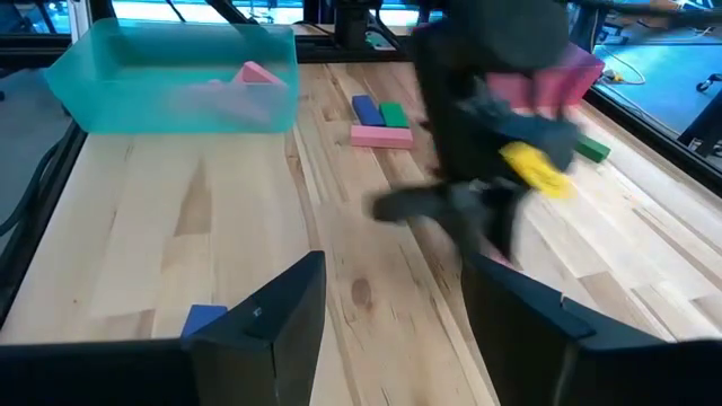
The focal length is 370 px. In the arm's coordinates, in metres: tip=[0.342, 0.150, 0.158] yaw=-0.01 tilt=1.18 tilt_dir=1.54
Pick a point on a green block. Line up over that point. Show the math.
Green block: at (392, 112)
Going straight down, the gripper lands: below the picture
Offset right in the picture ≈ 0.029 m
Offset up in the picture ≈ 0.374 m
Picture right, in the arm's axes = (cos(yaw), sin(yaw)) = (cos(-0.01), sin(-0.01)) = (1.000, -0.010)
Picture up, in the arm's axes = (-sin(yaw), cos(yaw)) = (0.010, 1.000)
Move = offset right * picture right + offset up * picture up = 0.029 * (1.000, -0.010) + 0.374 * (0.010, 1.000) = (0.033, 0.374) m
Target = tip + move = (0.342, 0.150) + (0.033, 0.374) = (0.375, 0.524) m
Length of the move = sqrt(0.033^2 + 0.374^2) = 0.375 m
Lined up before the move (within 0.02 m)? 0.375 >= 0.02, so no
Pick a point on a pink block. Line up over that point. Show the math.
Pink block: at (377, 137)
Going straight down, the gripper lands: below the picture
Offset right in the picture ≈ 0.009 m
Offset up in the picture ≈ 0.311 m
Picture right, in the arm's axes = (cos(yaw), sin(yaw)) = (cos(-0.01), sin(-0.01)) = (1.000, -0.010)
Picture up, in the arm's axes = (-sin(yaw), cos(yaw)) = (0.010, 1.000)
Move = offset right * picture right + offset up * picture up = 0.009 * (1.000, -0.010) + 0.311 * (0.010, 1.000) = (0.012, 0.311) m
Target = tip + move = (0.342, 0.150) + (0.012, 0.311) = (0.354, 0.461) m
Length of the move = sqrt(0.012^2 + 0.311^2) = 0.311 m
Lined up before the move (within 0.02 m)? 0.311 >= 0.02, so no
